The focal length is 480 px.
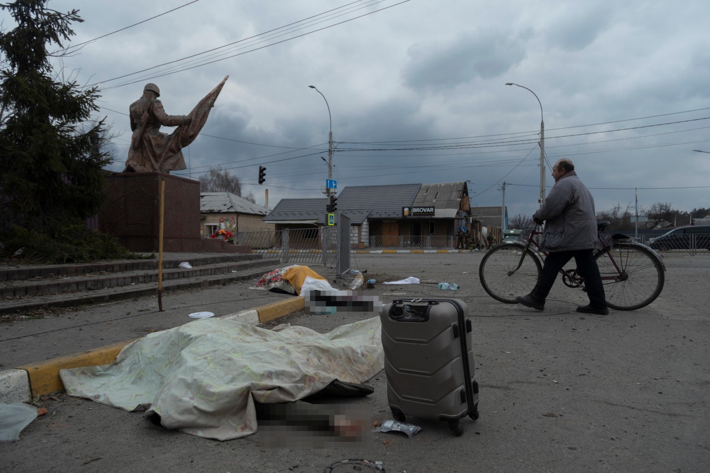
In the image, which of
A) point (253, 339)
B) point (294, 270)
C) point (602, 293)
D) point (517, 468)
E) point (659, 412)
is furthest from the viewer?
point (294, 270)

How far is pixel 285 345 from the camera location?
3486mm

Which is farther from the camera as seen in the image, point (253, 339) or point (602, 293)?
point (602, 293)

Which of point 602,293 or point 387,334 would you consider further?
point 602,293

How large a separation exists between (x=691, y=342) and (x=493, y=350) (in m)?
1.92

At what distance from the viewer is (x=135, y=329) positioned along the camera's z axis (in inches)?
196

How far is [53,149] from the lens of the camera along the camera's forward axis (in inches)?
344

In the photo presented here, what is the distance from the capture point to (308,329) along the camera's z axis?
15.0ft

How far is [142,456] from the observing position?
2.43 metres

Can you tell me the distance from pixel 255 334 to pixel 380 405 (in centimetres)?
129

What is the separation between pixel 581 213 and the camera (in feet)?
19.1

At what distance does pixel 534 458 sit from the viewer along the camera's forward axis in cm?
235

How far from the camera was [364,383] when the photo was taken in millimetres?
3568

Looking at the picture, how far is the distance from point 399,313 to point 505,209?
189 feet

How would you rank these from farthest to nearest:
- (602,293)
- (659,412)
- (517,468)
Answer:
(602,293) → (659,412) → (517,468)

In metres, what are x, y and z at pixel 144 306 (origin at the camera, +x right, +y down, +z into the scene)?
(-2.83, 0.94, 6.46)

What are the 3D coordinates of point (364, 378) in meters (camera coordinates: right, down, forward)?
(0.07, 1.07, 3.61)

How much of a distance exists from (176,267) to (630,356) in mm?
8218

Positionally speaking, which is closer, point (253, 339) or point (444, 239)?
point (253, 339)

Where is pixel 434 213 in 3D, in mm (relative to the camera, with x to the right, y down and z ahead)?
(6842, -2017, 41594)

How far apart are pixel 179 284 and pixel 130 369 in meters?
4.74

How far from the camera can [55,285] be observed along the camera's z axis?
6676 millimetres

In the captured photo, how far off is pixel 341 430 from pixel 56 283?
578cm
